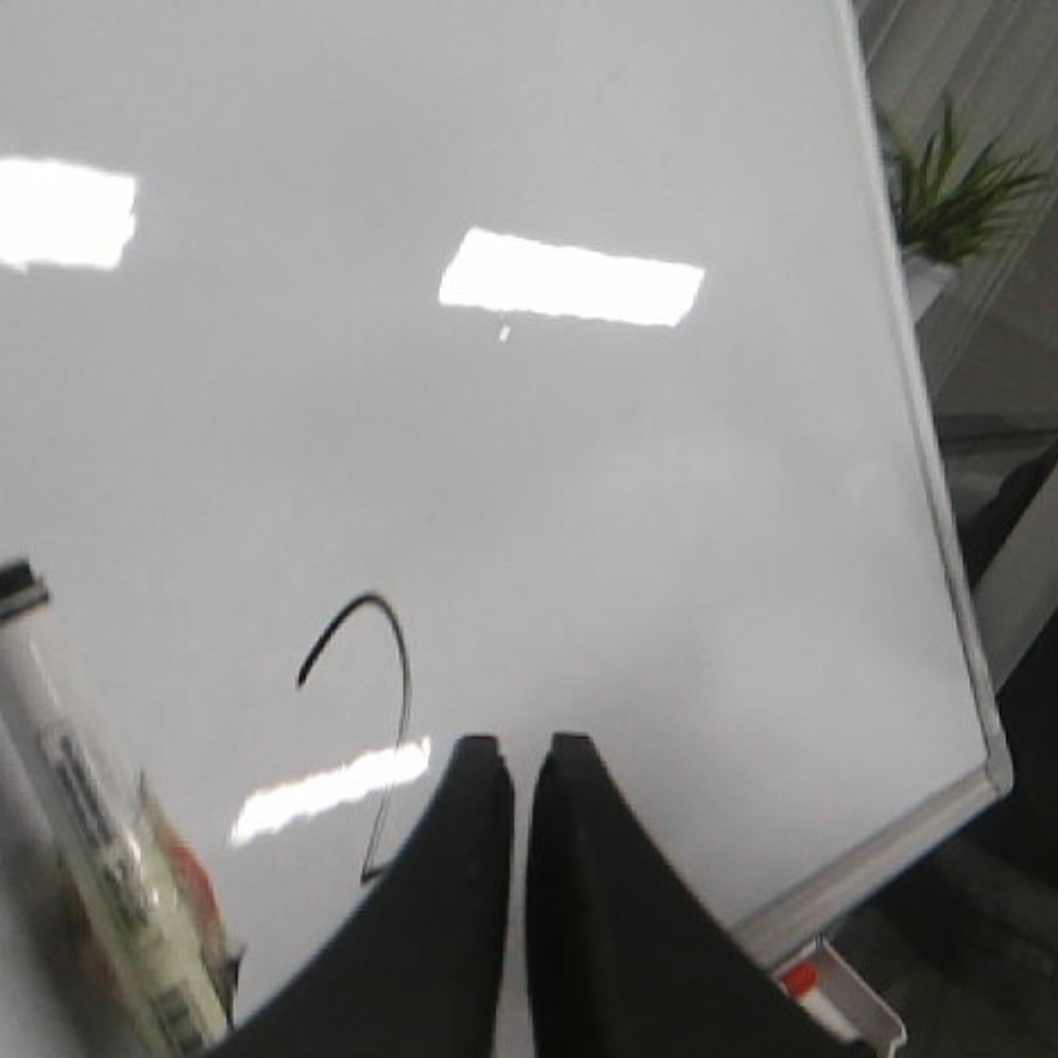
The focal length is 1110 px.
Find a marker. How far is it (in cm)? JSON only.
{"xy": [107, 825], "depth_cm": 21.5}
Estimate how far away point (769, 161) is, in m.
0.513
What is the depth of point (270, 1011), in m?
0.067
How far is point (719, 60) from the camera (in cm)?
49.3
